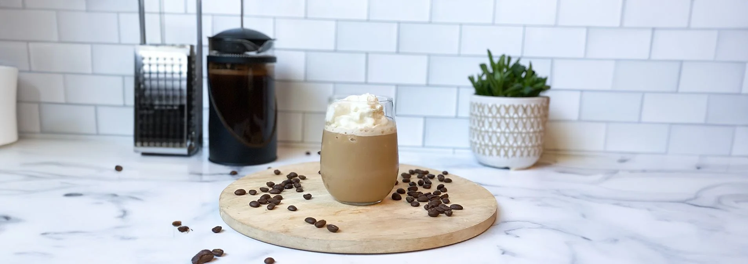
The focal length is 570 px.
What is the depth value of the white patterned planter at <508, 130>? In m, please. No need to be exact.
I'd say 0.89 metres.
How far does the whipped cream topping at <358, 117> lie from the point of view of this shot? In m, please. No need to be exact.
Depth: 0.65 metres.
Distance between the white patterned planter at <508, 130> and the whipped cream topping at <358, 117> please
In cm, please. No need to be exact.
~33 centimetres
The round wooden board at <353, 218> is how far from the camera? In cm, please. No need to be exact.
63 centimetres, roughly.
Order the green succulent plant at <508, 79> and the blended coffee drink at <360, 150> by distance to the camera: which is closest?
It looks like the blended coffee drink is nearer.
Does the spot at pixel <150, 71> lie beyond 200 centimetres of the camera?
no
